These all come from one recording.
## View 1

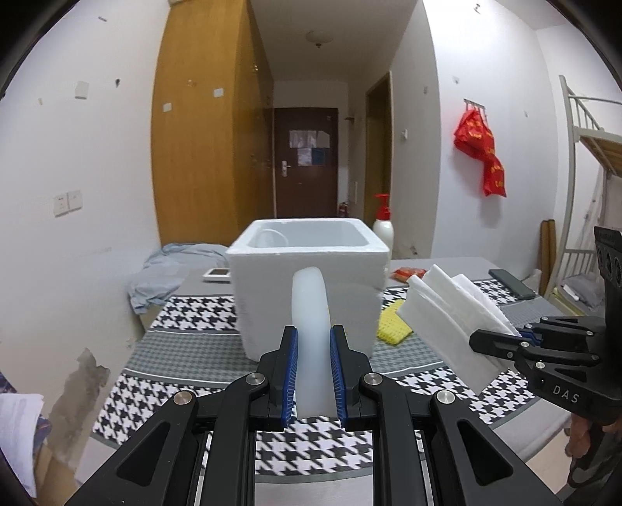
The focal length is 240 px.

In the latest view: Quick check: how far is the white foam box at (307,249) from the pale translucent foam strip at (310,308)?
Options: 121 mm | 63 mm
121 mm
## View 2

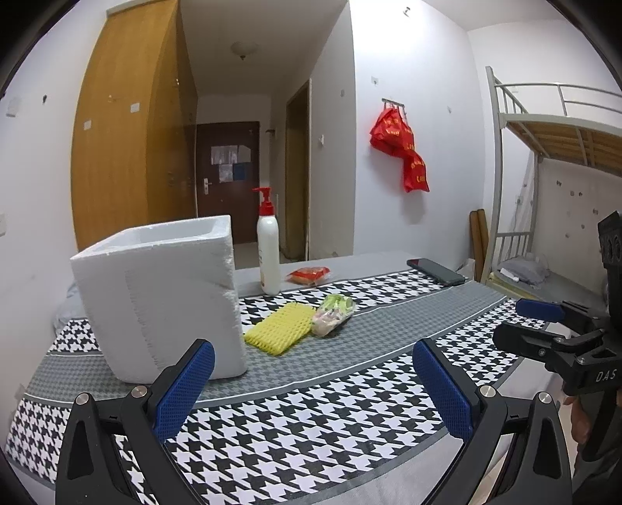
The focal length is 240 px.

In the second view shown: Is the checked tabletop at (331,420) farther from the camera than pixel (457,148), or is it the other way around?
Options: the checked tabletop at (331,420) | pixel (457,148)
pixel (457,148)
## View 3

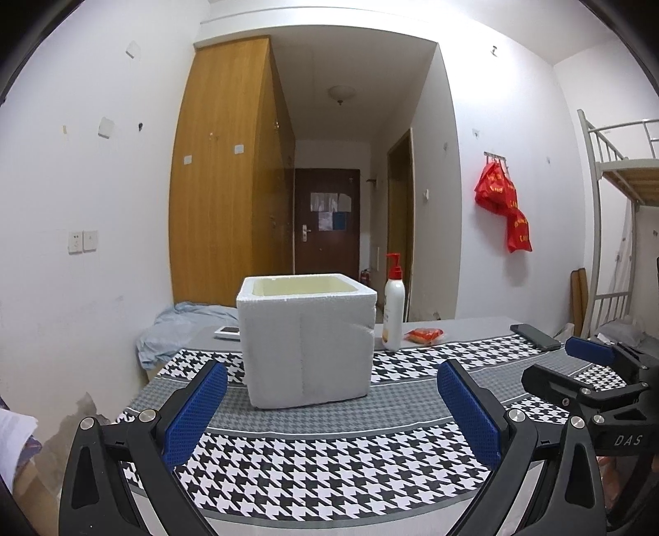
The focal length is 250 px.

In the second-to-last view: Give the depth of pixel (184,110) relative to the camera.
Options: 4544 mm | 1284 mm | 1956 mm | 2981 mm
1956 mm
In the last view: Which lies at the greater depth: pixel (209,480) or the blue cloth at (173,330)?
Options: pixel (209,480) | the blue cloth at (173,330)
the blue cloth at (173,330)
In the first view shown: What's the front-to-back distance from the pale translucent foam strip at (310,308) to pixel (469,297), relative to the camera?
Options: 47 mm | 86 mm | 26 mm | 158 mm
26 mm
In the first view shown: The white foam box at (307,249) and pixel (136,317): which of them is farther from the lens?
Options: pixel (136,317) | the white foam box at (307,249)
pixel (136,317)
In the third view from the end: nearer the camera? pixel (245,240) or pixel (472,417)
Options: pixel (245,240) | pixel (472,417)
pixel (472,417)
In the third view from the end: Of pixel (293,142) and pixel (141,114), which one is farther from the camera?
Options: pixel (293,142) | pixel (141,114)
pixel (293,142)
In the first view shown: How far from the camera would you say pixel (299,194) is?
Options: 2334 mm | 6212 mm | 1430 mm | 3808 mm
3808 mm
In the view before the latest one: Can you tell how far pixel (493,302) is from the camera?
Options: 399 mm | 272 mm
399 mm
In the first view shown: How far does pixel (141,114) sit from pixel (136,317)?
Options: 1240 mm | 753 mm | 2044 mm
1240 mm
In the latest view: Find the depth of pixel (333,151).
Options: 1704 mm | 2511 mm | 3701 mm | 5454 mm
3701 mm
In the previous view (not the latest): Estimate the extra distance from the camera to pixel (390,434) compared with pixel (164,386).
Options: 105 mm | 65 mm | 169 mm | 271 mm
105 mm
